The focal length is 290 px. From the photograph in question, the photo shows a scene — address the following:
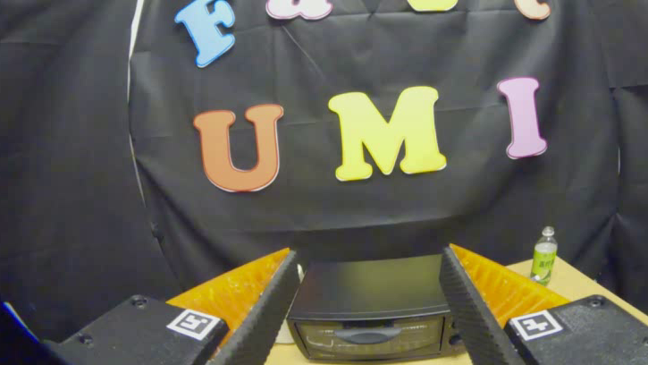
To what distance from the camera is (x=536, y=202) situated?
84.1 centimetres

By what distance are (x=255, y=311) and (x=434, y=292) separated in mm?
477

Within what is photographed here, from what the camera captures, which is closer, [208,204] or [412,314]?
[412,314]

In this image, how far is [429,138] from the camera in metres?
0.868

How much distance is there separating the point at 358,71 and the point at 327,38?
0.175 m

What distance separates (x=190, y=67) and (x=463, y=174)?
3.516 ft

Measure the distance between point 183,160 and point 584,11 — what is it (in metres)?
1.798

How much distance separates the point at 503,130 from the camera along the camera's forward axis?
2.679 feet

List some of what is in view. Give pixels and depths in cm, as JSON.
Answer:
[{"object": "green label", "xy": [544, 260], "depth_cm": 58.2}, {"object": "black toaster oven", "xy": [370, 310], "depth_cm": 45.7}]

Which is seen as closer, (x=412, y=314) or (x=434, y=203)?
(x=412, y=314)

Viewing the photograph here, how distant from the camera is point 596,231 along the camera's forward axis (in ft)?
2.641

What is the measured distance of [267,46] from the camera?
2.882ft

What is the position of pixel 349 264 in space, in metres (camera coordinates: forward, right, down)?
(0.659, 0.054, 0.224)

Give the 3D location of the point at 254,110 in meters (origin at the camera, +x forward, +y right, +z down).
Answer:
(0.917, -0.239, -0.265)

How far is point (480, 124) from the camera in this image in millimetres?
831

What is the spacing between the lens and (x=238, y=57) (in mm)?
897

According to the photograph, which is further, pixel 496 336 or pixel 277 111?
pixel 277 111

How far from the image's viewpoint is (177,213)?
0.988 metres
